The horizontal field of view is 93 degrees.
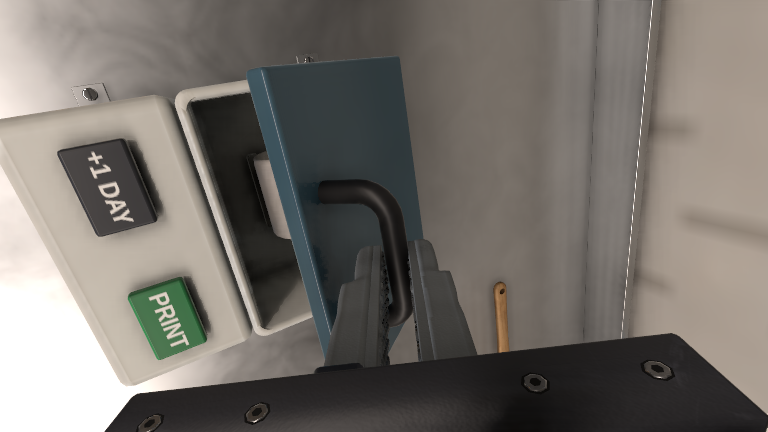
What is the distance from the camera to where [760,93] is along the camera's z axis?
33.3 cm

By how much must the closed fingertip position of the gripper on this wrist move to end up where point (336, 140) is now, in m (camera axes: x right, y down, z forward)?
(-0.026, -0.053, -0.003)

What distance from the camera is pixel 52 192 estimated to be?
17.8 cm

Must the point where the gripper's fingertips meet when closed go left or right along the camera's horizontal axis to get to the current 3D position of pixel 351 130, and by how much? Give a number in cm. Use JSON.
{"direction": "left", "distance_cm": 2.1}

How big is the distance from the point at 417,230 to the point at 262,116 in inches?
5.98

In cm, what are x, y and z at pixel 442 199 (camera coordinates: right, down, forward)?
(6.3, -1.8, 39.3)

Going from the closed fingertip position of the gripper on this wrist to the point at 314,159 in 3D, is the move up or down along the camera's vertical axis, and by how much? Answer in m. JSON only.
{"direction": "up", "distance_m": 0.043}

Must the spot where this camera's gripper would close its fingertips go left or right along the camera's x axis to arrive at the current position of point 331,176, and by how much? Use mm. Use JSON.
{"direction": "left", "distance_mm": 28}

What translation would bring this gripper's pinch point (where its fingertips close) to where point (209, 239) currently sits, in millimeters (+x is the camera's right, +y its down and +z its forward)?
(-108, -7, 53)

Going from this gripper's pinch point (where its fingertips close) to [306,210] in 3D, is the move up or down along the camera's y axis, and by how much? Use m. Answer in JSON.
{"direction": "up", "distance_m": 0.023}

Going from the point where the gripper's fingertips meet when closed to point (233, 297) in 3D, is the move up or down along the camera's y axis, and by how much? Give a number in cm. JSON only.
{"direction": "down", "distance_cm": 3.1}

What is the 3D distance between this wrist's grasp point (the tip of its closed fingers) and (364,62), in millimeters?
100

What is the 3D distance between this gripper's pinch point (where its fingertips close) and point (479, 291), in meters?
0.32

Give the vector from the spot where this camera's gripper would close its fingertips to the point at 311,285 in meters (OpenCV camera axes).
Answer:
(-0.036, 0.008, -0.012)

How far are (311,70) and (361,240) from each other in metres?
0.08

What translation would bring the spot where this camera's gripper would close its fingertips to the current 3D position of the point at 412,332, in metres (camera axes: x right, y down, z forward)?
(0.027, 0.114, 0.262)

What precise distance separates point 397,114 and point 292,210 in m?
0.11

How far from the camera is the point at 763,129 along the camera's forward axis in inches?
13.30

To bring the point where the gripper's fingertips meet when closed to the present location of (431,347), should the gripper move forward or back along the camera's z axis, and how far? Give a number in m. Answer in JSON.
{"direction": "back", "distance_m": 0.067}

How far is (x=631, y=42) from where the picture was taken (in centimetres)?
39.7
